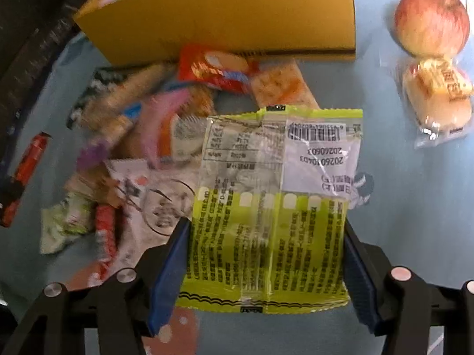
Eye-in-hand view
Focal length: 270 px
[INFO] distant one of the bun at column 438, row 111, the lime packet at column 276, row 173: bun
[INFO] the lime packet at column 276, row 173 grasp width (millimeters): 63
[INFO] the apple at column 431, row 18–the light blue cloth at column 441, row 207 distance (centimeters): 16.1
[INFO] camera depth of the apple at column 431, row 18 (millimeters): 184
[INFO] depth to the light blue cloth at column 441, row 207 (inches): 6.8
